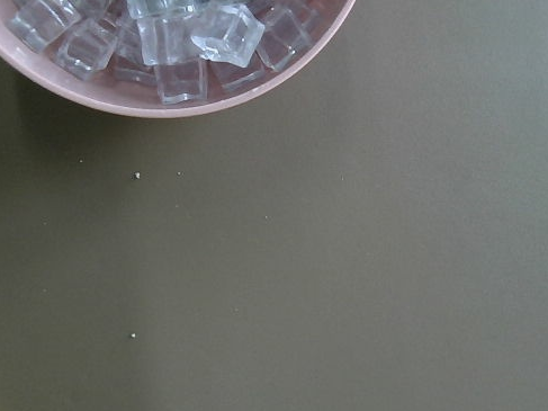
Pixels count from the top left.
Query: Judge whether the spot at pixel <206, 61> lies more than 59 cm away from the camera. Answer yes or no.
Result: no
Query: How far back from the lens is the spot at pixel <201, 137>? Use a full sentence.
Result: The distance from the camera to the spot at pixel <201, 137> is 32.4 cm.
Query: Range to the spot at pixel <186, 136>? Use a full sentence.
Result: The spot at pixel <186, 136> is at a depth of 32.3 cm.
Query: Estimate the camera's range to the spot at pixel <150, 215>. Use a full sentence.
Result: Relative to the camera, the spot at pixel <150, 215> sits at a depth of 32.4 cm.
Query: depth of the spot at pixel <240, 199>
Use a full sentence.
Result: Judging by eye, the spot at pixel <240, 199> is 32.9 cm from the camera.
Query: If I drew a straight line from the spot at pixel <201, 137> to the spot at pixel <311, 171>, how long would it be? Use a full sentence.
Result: The spot at pixel <311, 171> lies at a distance from the spot at pixel <201, 137> of about 7.2 cm.
